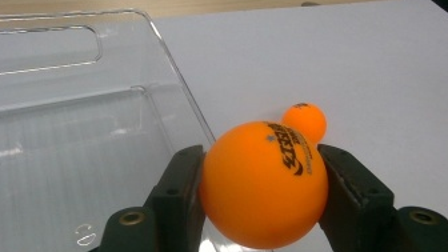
[request] Any idea how wide the orange ping-pong ball is in cm? Roughly is fine. Answer in JSON.
[reply] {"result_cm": 3}
[request] Tell me how far into the scene the orange ping-pong ball sits, measured from the camera. Measure in cm. Roughly is fine. Answer in JSON.
[reply] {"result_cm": 7}
